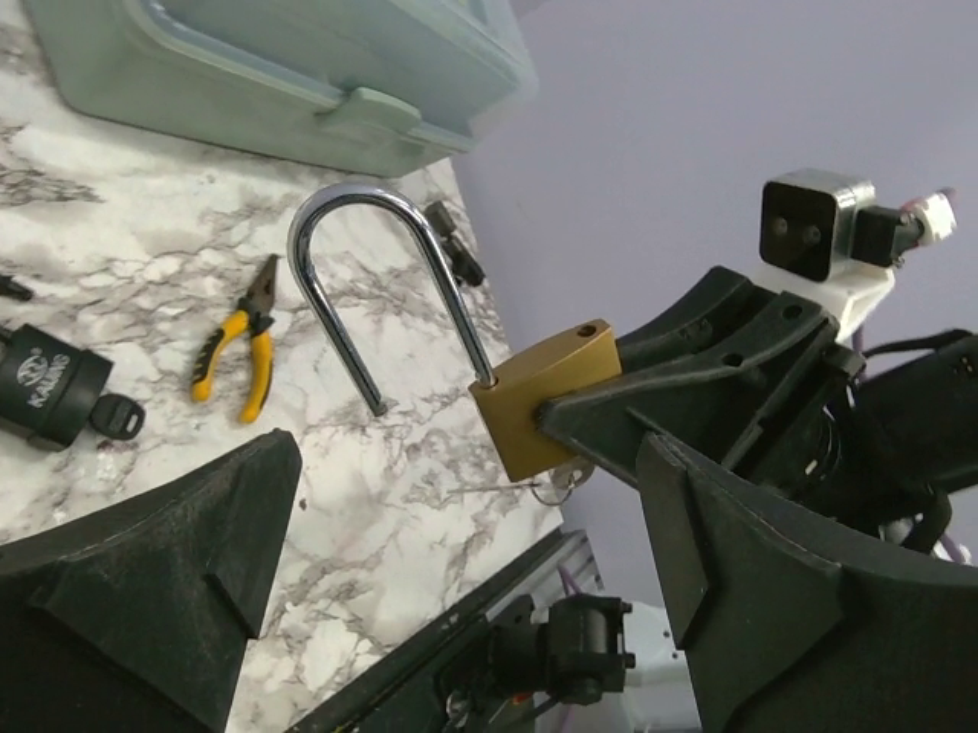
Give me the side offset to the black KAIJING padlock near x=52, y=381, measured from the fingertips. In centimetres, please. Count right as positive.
-22.8
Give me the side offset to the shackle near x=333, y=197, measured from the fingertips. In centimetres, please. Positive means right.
-3.8
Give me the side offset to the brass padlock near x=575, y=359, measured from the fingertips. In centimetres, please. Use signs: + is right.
+3.5
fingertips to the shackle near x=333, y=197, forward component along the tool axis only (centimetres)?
6.4
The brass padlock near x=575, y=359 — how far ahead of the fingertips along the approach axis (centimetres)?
5.9
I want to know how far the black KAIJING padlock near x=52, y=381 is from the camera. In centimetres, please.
31.5
